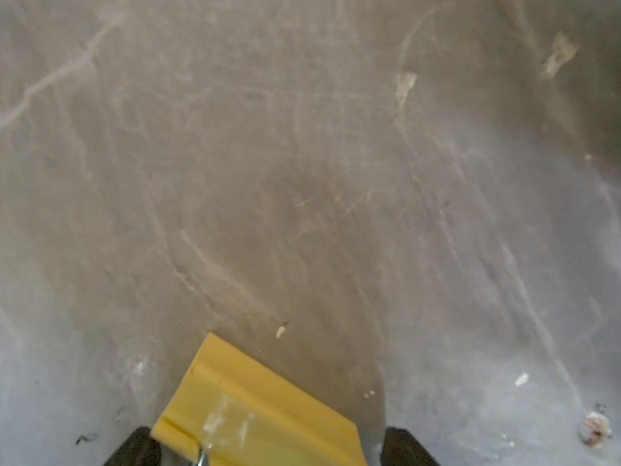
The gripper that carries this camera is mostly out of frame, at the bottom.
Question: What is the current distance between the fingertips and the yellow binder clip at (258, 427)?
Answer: 0.013 m

